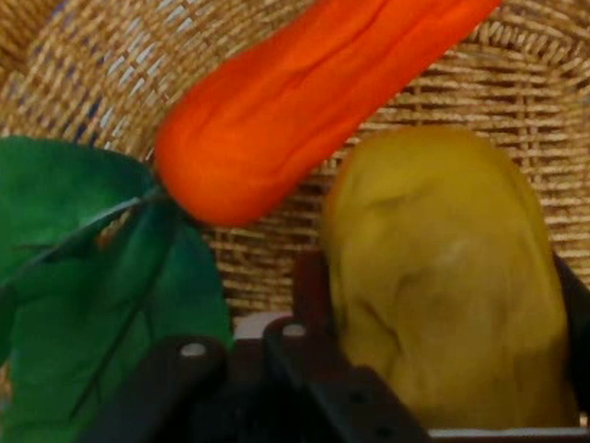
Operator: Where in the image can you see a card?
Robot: I don't see the card anywhere in the frame.
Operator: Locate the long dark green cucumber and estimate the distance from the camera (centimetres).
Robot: I can't see the long dark green cucumber here.
Operator: Camera distance of the surface at <466, 300>, in centimetres? No need to be exact. Use a full sentence.
Robot: The range from the camera to the surface at <466, 300> is 15 cm.
Operator: Point to a yellow potato.
Robot: <442, 277>
